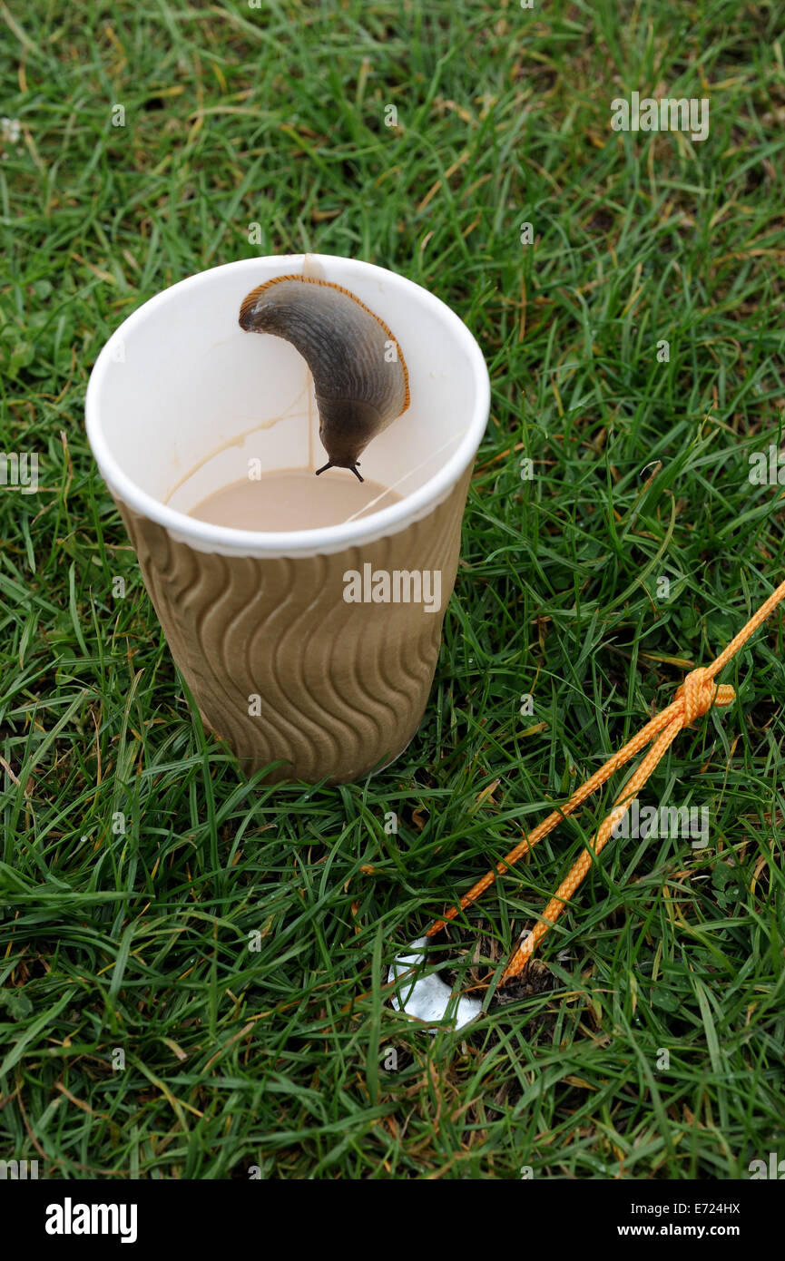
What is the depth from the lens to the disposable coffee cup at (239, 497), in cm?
43.6
